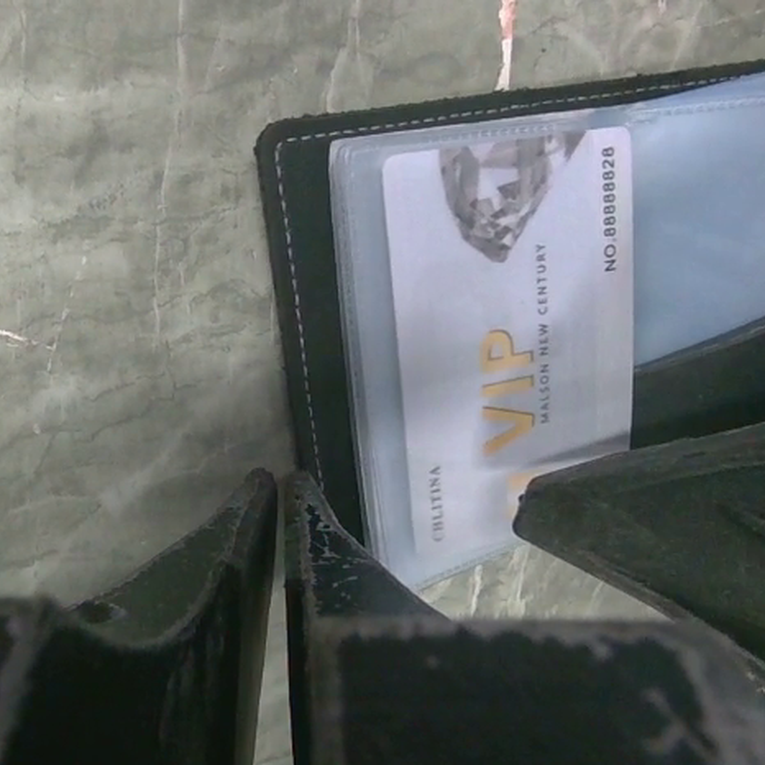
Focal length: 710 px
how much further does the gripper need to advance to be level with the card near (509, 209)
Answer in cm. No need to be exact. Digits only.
4
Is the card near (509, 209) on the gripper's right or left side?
right
